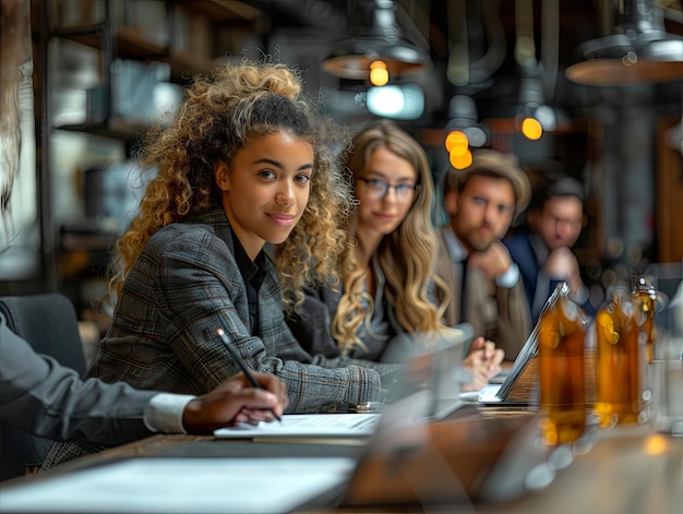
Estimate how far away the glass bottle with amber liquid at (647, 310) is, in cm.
225.4
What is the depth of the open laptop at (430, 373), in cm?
135.5
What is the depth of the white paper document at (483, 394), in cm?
217.4
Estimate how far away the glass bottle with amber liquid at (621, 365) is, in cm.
172.4
